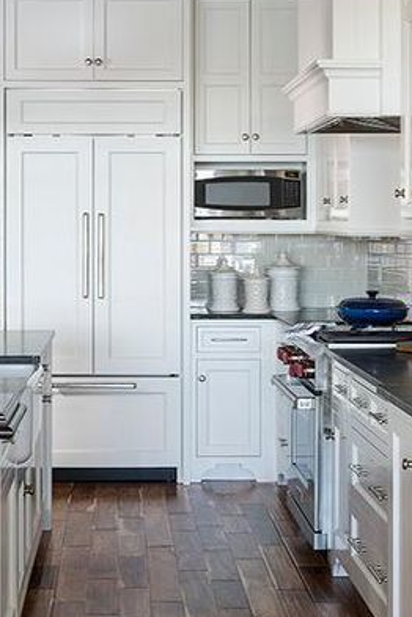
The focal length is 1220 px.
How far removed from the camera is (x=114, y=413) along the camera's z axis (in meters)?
6.60

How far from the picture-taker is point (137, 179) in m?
6.51

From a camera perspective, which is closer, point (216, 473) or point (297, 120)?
point (297, 120)

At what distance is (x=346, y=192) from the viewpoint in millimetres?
5641

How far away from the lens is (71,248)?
653cm

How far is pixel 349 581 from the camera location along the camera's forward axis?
482cm

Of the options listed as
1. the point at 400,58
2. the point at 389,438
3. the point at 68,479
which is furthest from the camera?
the point at 68,479

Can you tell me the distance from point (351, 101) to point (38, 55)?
233 centimetres

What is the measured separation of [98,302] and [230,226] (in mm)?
836

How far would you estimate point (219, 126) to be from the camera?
6.69 metres

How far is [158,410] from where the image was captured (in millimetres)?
6613

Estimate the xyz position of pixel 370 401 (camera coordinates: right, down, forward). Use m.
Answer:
(0.54, 0.31, 4.06)

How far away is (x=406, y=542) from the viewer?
354 cm

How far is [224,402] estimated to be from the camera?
661 centimetres

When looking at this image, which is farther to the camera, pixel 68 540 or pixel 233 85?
pixel 233 85

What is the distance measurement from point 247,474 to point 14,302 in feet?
5.09

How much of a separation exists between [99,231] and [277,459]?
5.05 feet

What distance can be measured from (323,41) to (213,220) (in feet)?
6.07

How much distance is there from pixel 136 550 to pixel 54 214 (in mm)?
1994

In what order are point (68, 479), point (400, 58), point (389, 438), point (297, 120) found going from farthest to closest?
point (68, 479) > point (297, 120) > point (400, 58) > point (389, 438)

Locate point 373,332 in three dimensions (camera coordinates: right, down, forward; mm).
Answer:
(704, 99, 5144)

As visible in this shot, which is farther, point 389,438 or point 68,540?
point 68,540

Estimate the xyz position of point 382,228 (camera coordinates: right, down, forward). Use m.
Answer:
(0.75, -0.34, 5.18)
